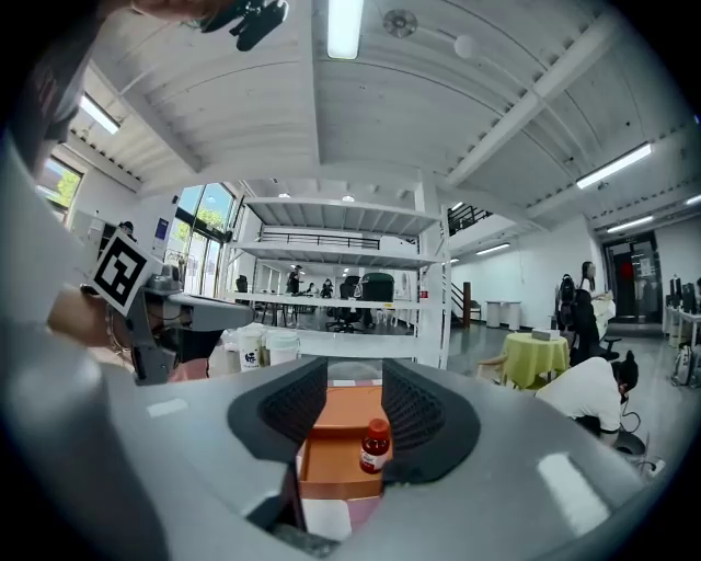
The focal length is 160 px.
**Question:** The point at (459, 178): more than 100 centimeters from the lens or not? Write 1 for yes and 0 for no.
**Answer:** 1

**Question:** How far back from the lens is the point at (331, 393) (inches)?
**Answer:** I'd estimate 13.2 inches.

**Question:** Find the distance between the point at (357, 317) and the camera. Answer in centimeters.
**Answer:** The camera is 286.4 centimeters from the point at (357, 317).

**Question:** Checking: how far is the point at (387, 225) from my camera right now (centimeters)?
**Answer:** Around 172.8 centimeters.

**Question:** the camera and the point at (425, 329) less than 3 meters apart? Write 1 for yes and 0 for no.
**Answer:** 1

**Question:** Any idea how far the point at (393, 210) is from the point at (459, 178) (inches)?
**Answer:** 53.3 inches

